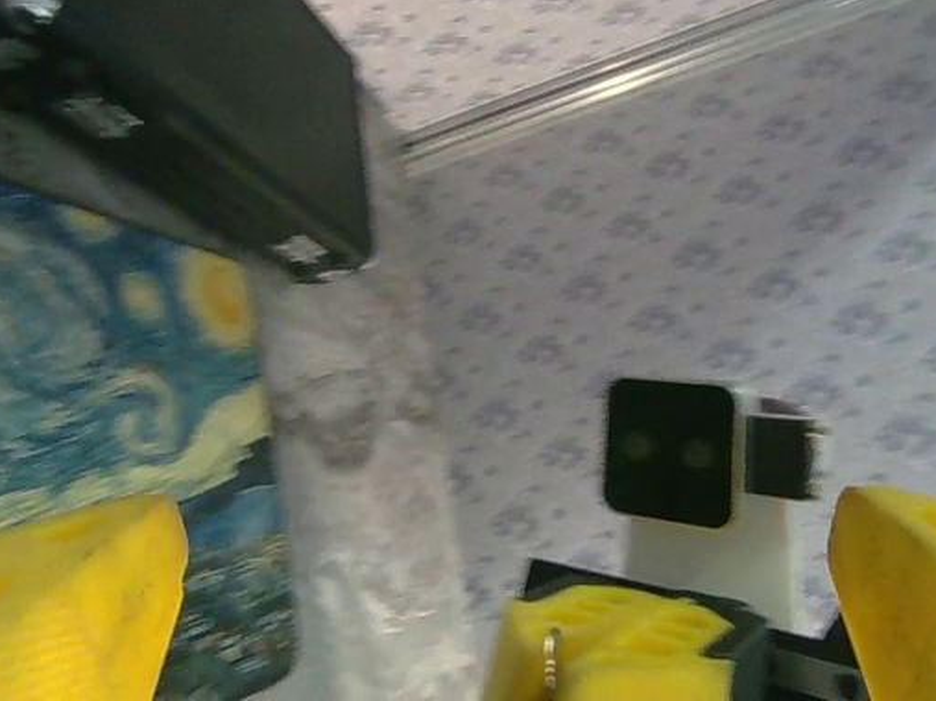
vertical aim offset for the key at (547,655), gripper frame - 0.051 meters down
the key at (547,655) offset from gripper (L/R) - 0.009 meters to the right
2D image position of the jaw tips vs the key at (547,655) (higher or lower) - higher
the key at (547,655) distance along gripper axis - 0.019 meters
